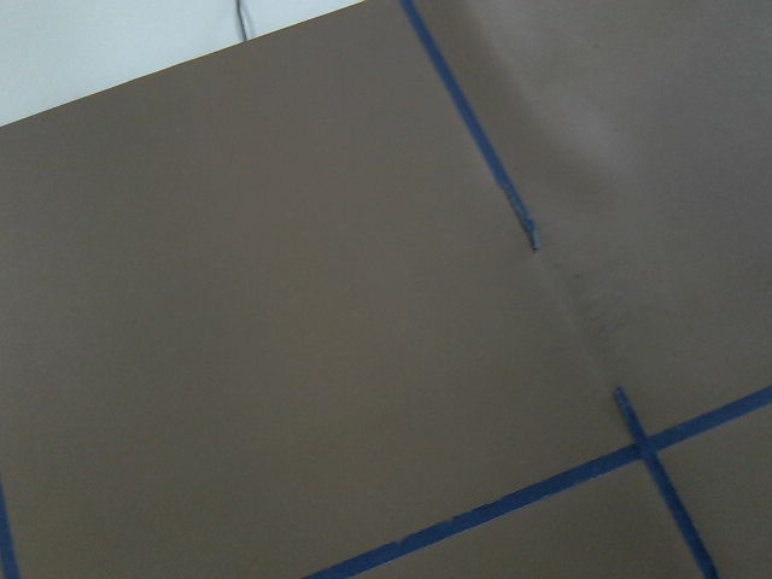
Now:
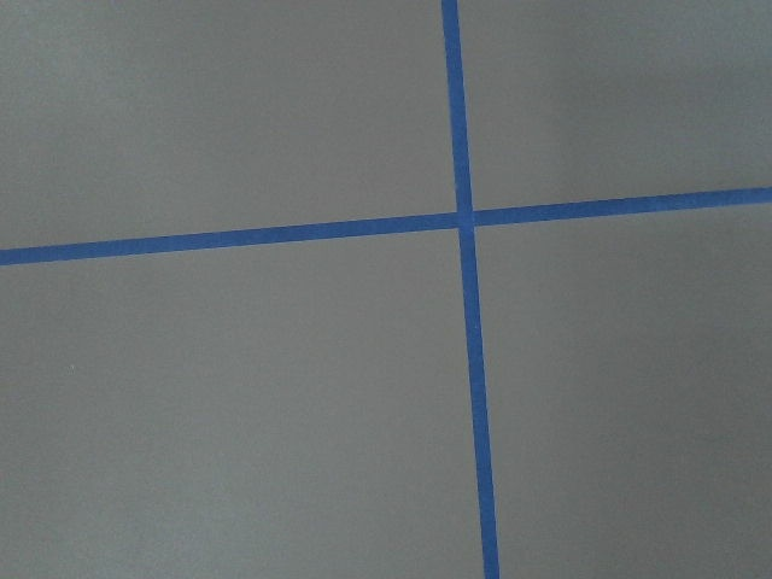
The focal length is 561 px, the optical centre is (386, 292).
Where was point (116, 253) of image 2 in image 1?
out of view
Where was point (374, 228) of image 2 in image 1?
out of view
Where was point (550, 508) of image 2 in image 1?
out of view
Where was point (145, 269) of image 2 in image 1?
out of view
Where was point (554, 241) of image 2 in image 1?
out of view
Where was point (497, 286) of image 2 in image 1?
out of view
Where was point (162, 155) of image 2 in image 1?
out of view
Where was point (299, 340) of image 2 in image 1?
out of view
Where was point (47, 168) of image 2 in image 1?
out of view
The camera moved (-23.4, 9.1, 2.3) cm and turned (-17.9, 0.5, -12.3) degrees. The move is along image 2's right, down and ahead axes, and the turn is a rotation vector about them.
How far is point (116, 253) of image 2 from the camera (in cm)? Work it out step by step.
Same point in image 1: out of view, so can't triangulate
Depth ≈ 35.5 cm
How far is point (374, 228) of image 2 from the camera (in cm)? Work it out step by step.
Same point in image 1: out of view, so can't triangulate
Depth ≈ 35.0 cm
